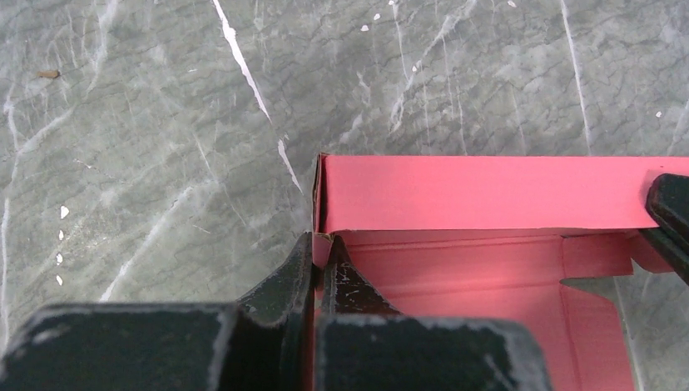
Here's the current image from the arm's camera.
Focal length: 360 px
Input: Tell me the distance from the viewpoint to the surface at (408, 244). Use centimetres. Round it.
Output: 18
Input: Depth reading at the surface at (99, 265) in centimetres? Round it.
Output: 16
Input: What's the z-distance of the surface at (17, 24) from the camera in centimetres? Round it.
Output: 17
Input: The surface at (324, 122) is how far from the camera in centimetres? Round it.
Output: 18
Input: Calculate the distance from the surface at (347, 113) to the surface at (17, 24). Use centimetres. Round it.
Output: 17
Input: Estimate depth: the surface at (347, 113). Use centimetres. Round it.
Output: 19
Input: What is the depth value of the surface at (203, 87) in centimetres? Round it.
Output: 18
